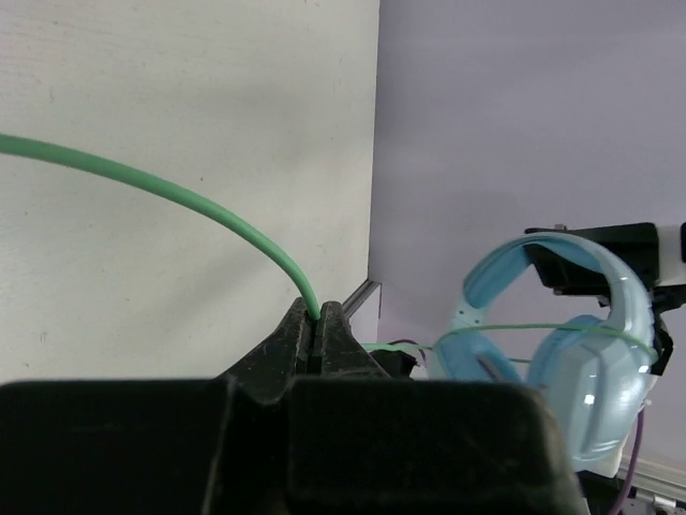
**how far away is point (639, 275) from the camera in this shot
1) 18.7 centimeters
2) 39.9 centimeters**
2)

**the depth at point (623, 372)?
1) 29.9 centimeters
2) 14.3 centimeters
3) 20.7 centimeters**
1)

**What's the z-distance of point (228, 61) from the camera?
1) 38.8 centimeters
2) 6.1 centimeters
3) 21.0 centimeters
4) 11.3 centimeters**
1)

